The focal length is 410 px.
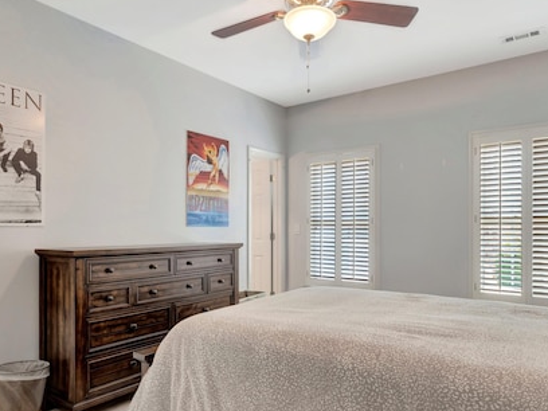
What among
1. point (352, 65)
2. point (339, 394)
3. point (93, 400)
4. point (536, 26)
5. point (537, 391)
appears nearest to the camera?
point (537, 391)

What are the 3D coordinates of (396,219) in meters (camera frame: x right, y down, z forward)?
(1.31, 0.16, 4.57)

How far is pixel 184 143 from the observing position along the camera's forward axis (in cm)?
399

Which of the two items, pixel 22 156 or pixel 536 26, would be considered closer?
pixel 22 156

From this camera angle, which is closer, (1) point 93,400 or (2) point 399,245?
(1) point 93,400

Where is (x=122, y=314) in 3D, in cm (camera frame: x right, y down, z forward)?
(-103, 74, 271)

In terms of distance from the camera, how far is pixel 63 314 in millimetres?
2546

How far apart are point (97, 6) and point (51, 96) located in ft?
2.31

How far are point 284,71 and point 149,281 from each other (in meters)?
2.48

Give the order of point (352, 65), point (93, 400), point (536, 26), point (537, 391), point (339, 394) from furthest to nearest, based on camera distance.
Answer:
point (352, 65), point (536, 26), point (93, 400), point (339, 394), point (537, 391)

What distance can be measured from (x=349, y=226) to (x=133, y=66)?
9.41 ft

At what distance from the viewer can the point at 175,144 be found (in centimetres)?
389

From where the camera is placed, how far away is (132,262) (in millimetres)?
2778

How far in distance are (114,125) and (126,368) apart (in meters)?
1.88

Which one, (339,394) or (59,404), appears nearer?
(339,394)

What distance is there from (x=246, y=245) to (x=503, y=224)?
8.33 ft

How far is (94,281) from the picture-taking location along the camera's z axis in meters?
2.54

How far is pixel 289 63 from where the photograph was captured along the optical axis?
3.99 meters

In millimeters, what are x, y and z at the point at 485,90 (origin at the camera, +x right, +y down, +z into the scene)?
(2004, -1089, 4166)

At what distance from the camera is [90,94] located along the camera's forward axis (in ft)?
10.3

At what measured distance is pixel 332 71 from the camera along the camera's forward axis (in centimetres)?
423

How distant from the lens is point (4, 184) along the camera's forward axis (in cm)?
258

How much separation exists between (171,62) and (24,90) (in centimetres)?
144
